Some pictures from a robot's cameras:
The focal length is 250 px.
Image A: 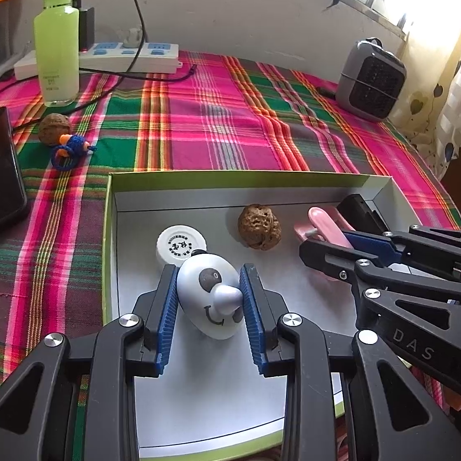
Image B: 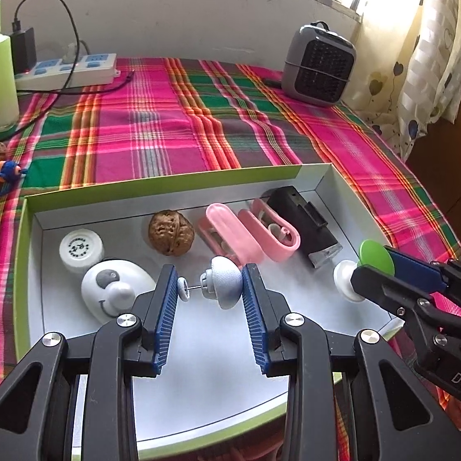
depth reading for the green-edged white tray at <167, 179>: 6.2 in
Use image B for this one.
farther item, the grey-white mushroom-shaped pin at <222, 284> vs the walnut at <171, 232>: the walnut
